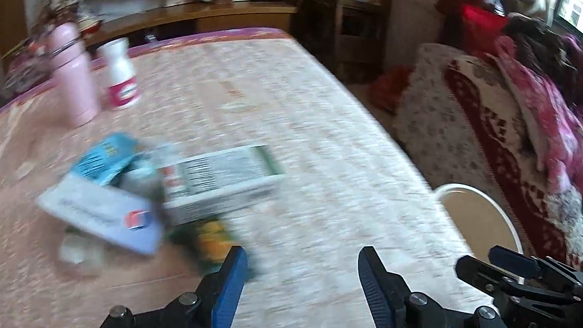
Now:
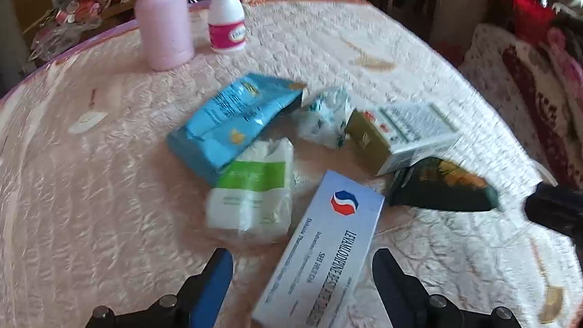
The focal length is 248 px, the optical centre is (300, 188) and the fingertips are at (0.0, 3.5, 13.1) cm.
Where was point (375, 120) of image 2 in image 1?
[172, 174]
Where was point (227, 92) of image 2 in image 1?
[89, 155]
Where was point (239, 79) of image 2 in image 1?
[104, 141]
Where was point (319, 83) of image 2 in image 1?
[173, 134]
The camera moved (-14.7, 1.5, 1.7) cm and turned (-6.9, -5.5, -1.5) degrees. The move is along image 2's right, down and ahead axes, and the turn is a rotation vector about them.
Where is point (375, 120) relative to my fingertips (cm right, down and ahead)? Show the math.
In image 1: (172, 174)
Lens distortion: too large to triangulate
Estimated depth ≈ 17.7 cm
Right of the camera ≈ 5.7 cm
Down from the camera ≈ -5.2 cm
Offset = (right, down, depth) - fingertips = (5.7, -5.2, 17.7) - (0.0, 3.5, 13.1) = (5.7, -8.7, 4.6) cm
Between the fingers? no
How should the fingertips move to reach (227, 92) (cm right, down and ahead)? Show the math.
In image 1: (89, 155)
Lens distortion: too large to triangulate
Estimated depth ≈ 19.7 cm
Right of the camera ≈ -6.4 cm
Down from the camera ≈ -8.4 cm
Offset = (right, down, depth) - fingertips = (-6.4, -8.4, 19.7) - (0.0, 3.5, 13.1) = (-6.4, -11.9, 6.6) cm
Between the fingers? no
